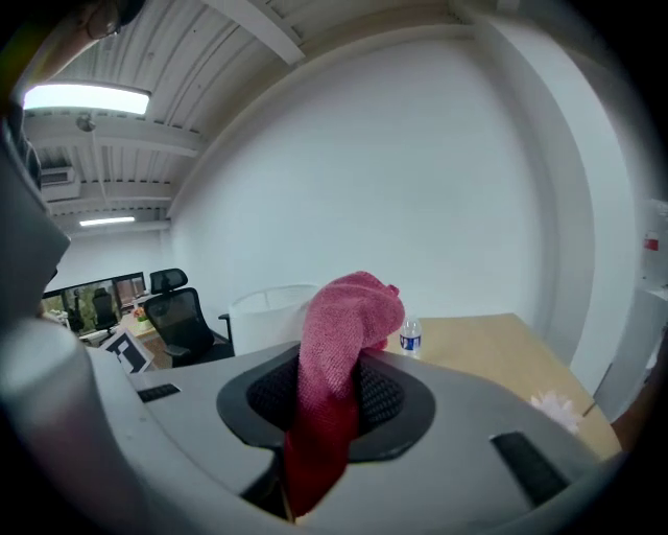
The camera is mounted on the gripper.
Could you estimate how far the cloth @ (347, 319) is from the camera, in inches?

3.8 inches

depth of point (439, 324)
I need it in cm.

67.5 centimeters

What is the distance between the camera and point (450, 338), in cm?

55.1 centimeters

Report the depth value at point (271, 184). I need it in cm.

112.0 centimeters

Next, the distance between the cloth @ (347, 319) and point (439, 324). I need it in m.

0.837 meters

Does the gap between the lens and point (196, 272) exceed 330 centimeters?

No

